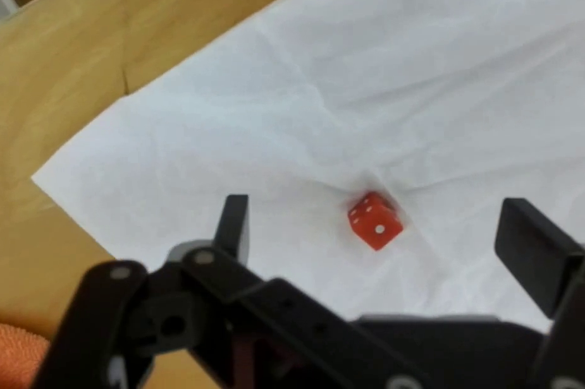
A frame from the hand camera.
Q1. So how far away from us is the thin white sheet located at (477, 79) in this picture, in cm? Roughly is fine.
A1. I'd say 18 cm.

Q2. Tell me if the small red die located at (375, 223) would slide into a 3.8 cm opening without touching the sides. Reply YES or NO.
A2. YES

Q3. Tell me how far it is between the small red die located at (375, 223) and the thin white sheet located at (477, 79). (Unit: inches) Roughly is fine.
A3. Somewhere around 3 in.

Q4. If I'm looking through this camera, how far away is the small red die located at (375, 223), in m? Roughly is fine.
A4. About 0.18 m from the camera.

